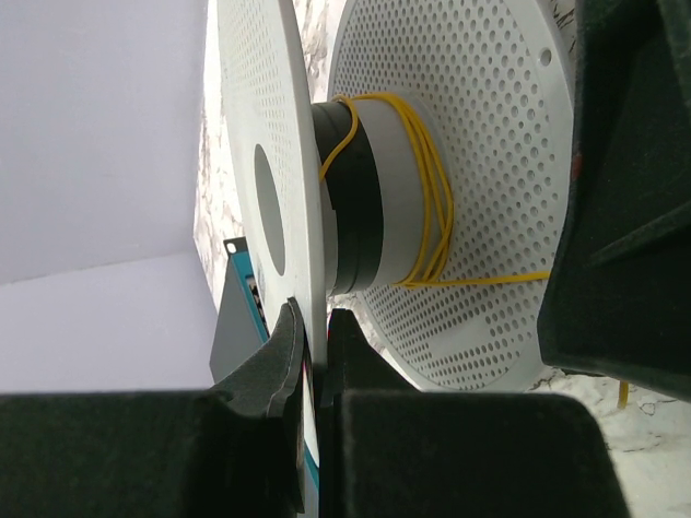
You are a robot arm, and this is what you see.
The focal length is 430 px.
(1) Of the two, the spot at pixel (617, 360) and the spot at pixel (559, 271), which is closest to the camera?
Solution: the spot at pixel (617, 360)
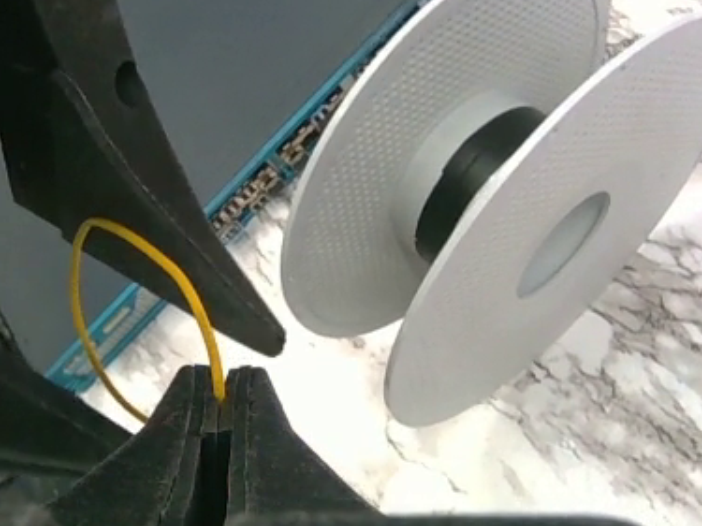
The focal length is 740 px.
(2) Of the two, the spot at pixel (555, 508) and the spot at pixel (433, 223), which is closest to the camera?
Solution: the spot at pixel (433, 223)
